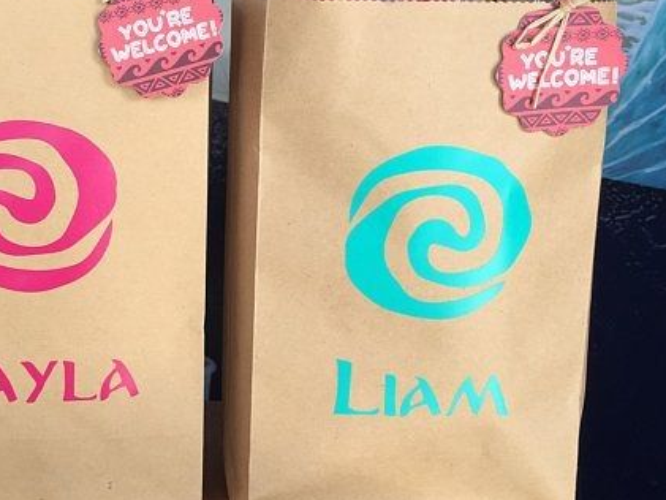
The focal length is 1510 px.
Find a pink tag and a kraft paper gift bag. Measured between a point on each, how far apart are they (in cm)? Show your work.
Pink tag: at (565, 71), depth ~ 58.7 cm
Kraft paper gift bag: at (402, 253), depth ~ 61.0 cm
Gap across the image ~ 9.3 cm
Depth gap = 61.0 - 58.7 = 2.3 cm
Straight-line distance = sqrt(gap across the image**2 + depth gap**2) = sqrt(9.3**2 + 2.3**2) = 9.6 cm
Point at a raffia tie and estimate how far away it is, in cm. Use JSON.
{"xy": [575, 3], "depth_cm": 58.5}
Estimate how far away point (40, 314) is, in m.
0.616
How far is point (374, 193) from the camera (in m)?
0.604
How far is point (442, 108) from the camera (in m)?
0.592
